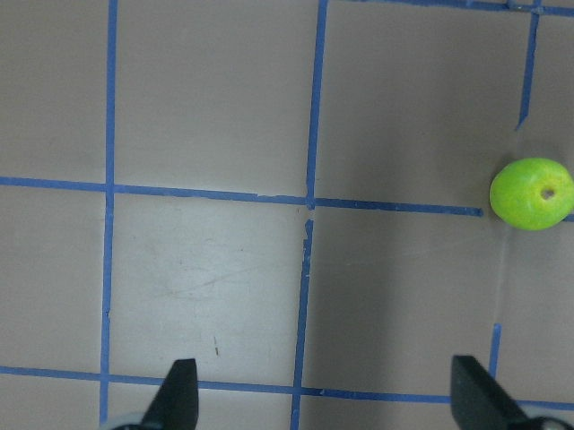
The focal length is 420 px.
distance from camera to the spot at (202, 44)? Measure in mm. Approximately 478 millimetres.
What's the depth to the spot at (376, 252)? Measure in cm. It's 50.0 centimetres away.
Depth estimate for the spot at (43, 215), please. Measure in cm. 49.9 centimetres.
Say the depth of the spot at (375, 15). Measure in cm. It's about 47.4 centimetres away.
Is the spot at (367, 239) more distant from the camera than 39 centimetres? Yes.
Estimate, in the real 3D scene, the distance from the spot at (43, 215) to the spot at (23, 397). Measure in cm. It comes to 23.4 centimetres.
